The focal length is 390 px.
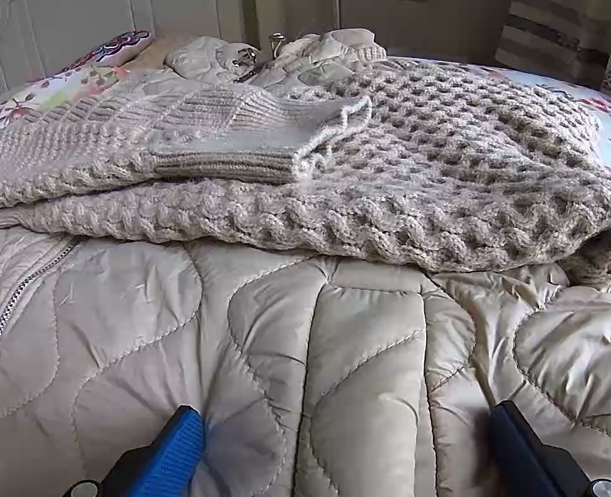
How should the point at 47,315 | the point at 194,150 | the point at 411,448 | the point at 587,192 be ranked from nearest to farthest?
the point at 411,448, the point at 587,192, the point at 47,315, the point at 194,150

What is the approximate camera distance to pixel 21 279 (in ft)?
0.554

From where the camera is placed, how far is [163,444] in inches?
3.20

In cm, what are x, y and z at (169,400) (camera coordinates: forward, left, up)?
(10.1, 3.9, -4.1)

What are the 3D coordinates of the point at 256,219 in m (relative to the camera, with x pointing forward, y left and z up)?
(0.143, 0.018, 0.011)

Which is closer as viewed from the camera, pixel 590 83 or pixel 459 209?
pixel 459 209

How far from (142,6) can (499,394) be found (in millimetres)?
1446

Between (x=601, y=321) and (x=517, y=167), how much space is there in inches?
2.85

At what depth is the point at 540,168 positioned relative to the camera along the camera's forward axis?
13.6cm

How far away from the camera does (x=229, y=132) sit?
8.30 inches

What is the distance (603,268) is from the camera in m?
0.111

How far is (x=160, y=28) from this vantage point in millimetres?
1117

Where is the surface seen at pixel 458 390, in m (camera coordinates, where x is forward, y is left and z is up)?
(0.095, -0.041, -0.037)

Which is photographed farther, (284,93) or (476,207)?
(284,93)

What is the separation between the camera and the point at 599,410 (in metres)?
0.081

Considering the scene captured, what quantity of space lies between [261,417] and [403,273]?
6.7cm

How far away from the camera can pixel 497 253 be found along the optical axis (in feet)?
0.385

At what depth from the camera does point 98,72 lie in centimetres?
54.2

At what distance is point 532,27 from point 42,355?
3.038 feet

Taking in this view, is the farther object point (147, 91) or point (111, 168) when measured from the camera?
point (147, 91)

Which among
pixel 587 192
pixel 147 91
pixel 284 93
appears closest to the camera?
pixel 587 192

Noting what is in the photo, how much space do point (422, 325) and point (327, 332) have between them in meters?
0.028

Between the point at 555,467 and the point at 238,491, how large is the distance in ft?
0.245
